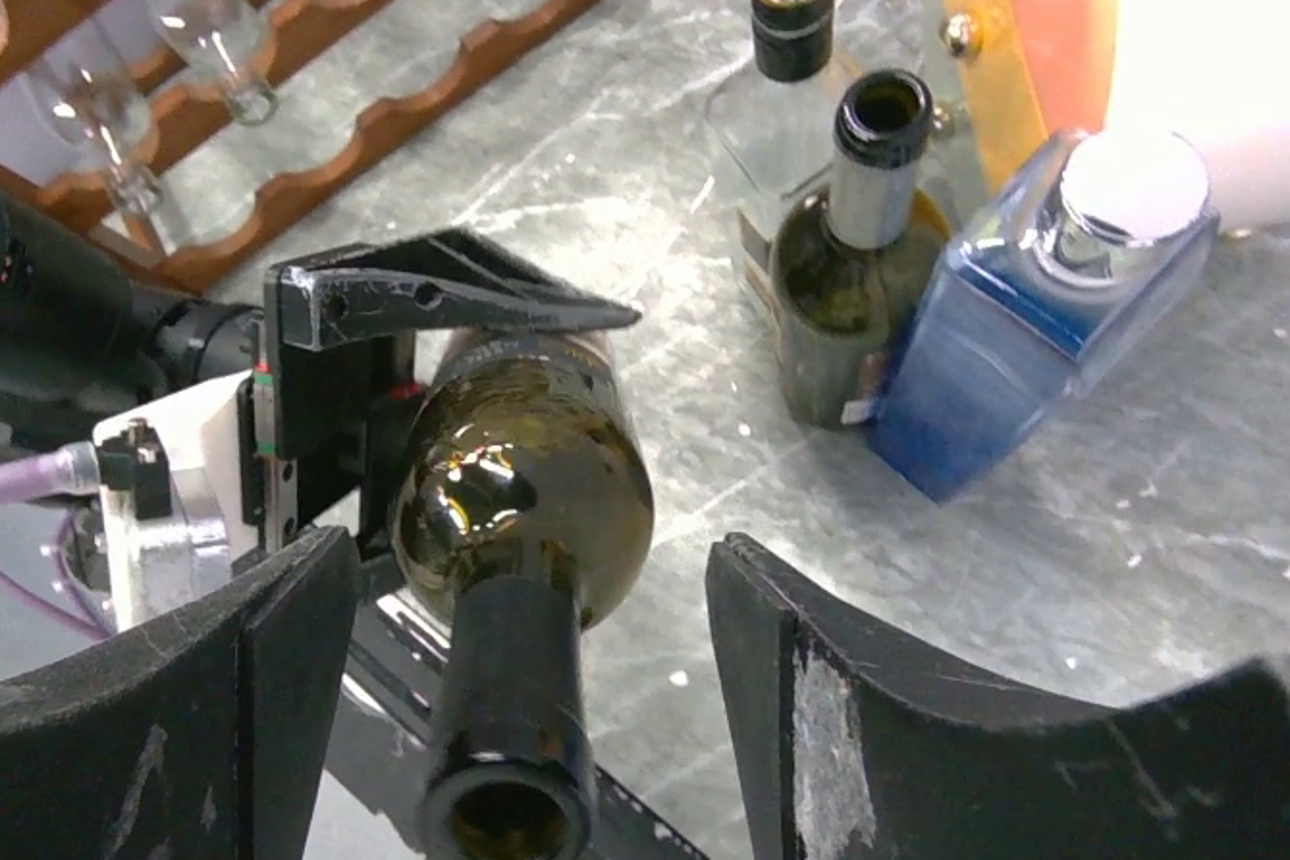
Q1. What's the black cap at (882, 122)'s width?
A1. approximately 2.7 centimetres

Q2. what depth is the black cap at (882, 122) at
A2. approximately 25.9 centimetres

